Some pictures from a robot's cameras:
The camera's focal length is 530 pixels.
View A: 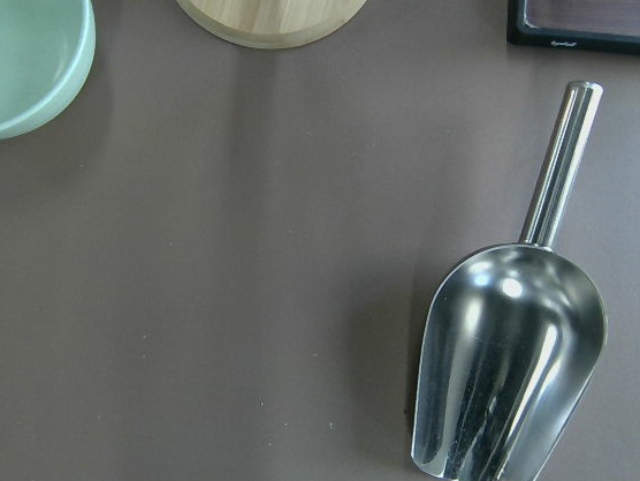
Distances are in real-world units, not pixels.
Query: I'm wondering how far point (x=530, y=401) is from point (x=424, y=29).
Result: 240 mm
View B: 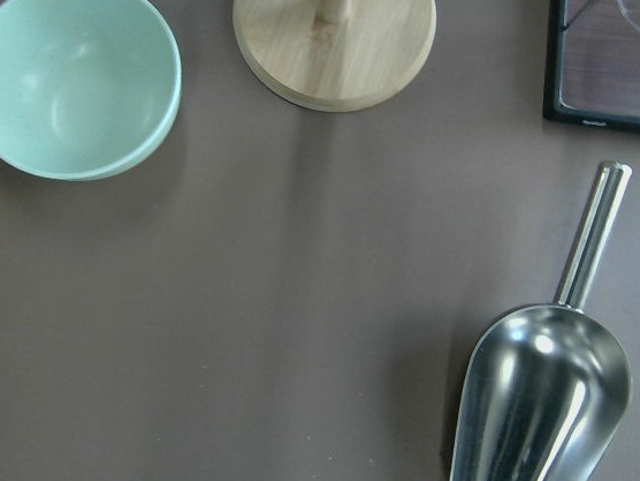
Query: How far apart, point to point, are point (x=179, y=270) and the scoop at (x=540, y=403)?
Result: 250 mm
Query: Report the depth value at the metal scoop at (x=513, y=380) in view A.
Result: 308 mm
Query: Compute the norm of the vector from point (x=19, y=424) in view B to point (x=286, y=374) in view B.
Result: 178 mm
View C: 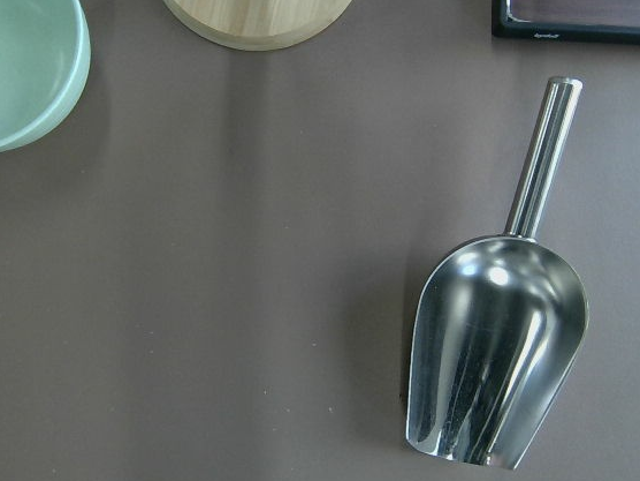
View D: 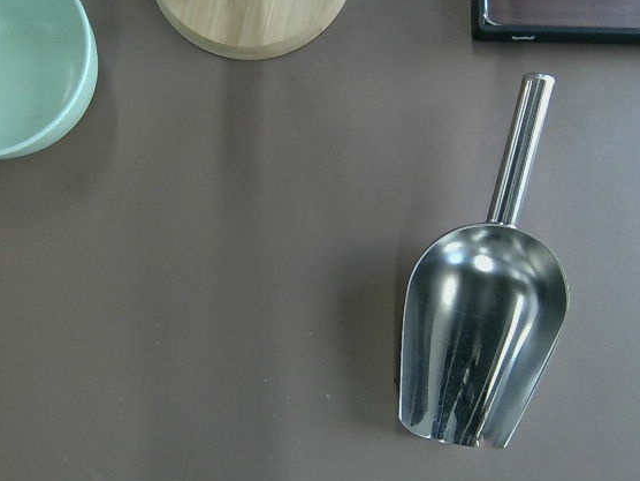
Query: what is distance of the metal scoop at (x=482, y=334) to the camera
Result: 342 mm
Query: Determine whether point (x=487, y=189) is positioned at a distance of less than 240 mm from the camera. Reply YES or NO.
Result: NO
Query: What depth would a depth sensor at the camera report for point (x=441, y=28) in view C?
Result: 357 mm
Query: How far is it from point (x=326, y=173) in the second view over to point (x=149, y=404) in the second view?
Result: 197 mm
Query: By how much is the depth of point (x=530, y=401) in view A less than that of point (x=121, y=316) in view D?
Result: 59 mm
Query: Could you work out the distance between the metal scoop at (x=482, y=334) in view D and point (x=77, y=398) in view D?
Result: 273 mm
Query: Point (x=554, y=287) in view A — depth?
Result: 303 mm
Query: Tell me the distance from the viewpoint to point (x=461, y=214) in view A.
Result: 339 mm
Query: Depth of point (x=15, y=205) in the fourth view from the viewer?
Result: 372 mm
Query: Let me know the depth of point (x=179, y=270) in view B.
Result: 367 mm
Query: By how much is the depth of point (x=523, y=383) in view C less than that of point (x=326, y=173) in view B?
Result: 56 mm
